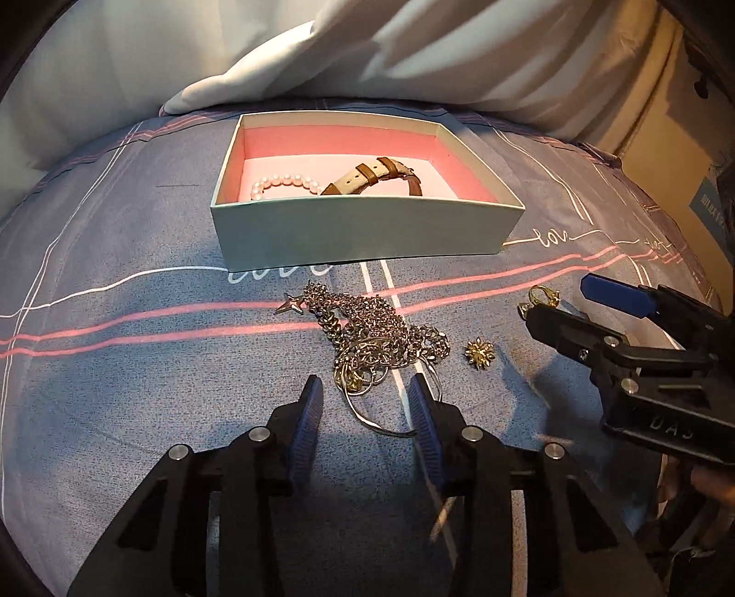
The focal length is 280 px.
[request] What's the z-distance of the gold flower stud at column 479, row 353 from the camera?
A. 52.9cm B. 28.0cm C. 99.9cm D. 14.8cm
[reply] D. 14.8cm
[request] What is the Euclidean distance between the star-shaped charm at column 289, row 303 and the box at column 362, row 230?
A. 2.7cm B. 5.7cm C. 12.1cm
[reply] B. 5.7cm
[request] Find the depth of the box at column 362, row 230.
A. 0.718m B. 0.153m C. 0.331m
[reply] B. 0.153m
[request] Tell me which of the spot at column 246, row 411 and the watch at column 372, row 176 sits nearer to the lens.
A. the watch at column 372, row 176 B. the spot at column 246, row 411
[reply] B. the spot at column 246, row 411
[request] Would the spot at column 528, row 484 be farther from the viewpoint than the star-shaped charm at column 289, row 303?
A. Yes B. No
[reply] B. No
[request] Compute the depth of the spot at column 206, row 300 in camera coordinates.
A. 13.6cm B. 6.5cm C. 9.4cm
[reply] A. 13.6cm
